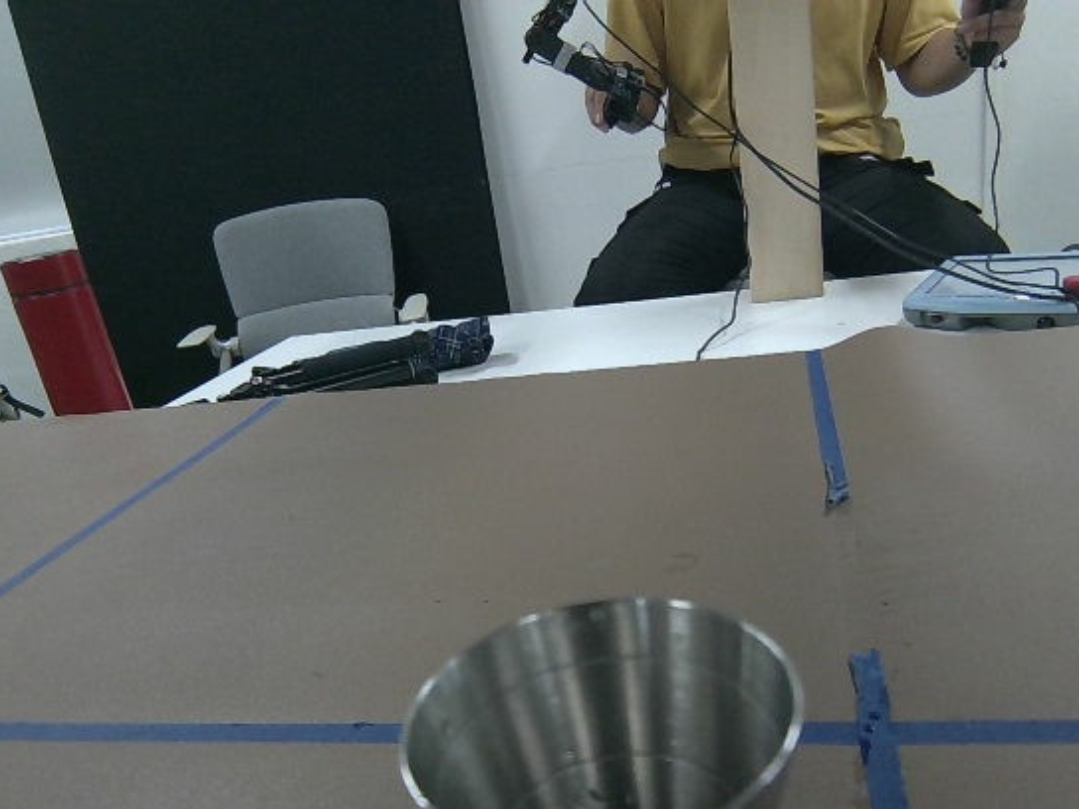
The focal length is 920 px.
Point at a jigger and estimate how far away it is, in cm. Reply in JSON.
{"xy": [598, 752], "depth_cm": 14.6}
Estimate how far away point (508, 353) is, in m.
1.16
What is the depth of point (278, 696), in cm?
33.6
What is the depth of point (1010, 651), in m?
0.30
